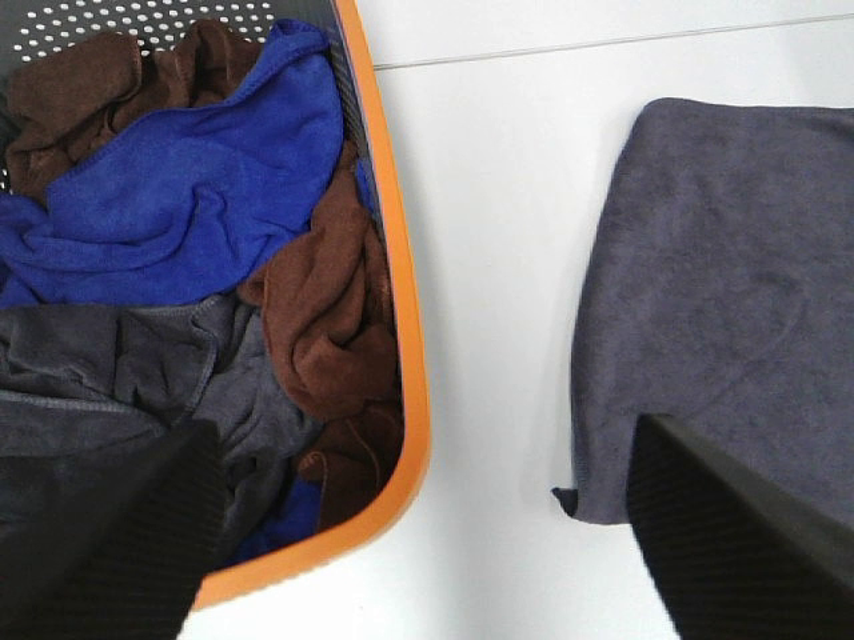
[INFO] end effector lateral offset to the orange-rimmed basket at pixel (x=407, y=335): left: 0.5 cm
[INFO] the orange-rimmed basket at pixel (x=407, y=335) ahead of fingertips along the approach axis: 14.3 cm
